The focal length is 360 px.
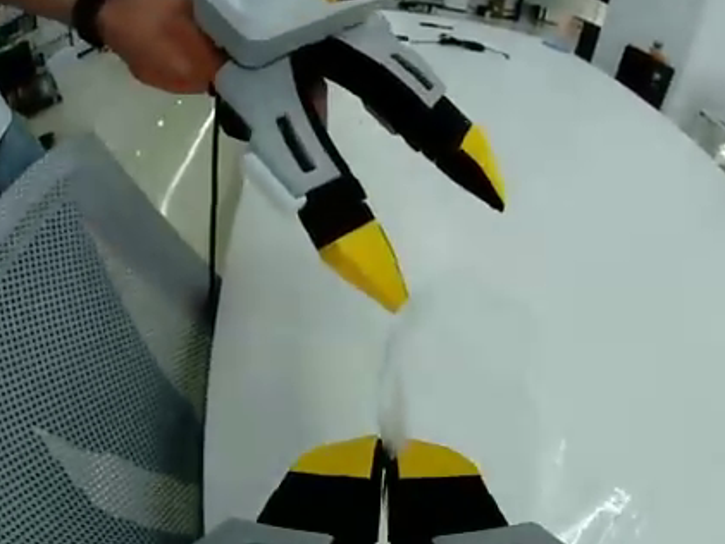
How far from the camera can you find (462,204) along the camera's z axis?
0.354 meters

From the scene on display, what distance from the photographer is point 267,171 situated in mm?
140

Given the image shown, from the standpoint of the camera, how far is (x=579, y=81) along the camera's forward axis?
31.87 inches

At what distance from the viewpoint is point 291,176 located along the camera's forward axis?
0.443ft

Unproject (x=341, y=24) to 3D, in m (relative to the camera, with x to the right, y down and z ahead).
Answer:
(-0.011, -0.107, 0.132)

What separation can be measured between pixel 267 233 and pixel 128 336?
0.502 feet

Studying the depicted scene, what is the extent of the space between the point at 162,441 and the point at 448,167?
23.4 centimetres

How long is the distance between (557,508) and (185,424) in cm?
24.5

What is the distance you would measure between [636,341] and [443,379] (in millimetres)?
190

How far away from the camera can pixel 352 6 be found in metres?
0.115

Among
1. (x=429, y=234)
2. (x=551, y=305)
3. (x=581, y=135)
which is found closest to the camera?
(x=551, y=305)

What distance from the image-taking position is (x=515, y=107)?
0.563m

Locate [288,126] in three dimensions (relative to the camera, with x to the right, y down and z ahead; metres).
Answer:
(-0.030, -0.058, 0.135)

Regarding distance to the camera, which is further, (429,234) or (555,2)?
(555,2)

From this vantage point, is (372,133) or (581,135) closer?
(372,133)

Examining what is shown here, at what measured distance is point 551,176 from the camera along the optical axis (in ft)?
1.351

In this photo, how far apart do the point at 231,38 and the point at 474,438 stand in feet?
0.795

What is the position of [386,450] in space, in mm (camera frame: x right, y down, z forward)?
(7, 58, 107)

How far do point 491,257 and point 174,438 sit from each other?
0.943 feet

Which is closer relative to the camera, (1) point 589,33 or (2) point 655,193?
(2) point 655,193

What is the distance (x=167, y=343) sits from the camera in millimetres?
221

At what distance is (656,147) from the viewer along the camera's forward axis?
0.577 m

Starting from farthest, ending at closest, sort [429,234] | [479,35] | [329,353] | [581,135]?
[479,35] > [581,135] > [429,234] > [329,353]
